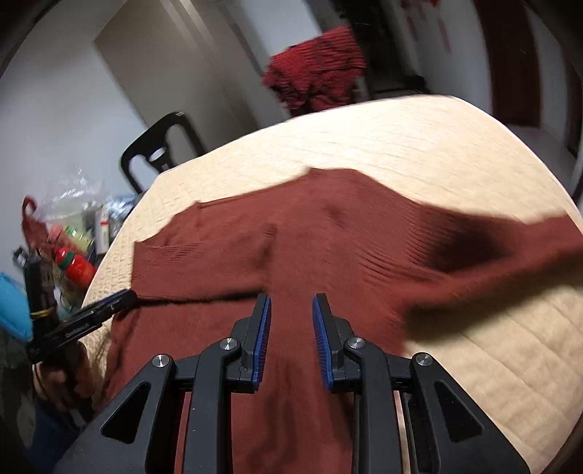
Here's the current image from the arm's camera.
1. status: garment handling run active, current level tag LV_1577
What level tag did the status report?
The status reported level tag LV_1577.
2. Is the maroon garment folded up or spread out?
It's spread out loosely, with one sleeve stretched off to the right.
3. At what distance from the camera does the sweater at [328, 237] appear?
17.5 cm
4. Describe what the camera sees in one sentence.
A black gripper is held over a pale bed or padded surface with a maroon garment spread across it, with a black chair, a red and black cloth and a cluster of bottles in the background.
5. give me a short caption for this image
Gripper poised above a maroon garment laid on a pale surface.
6. How much farther than the surface at [280, 228] is the surface at [173, 170] from the camera?
40.2 cm
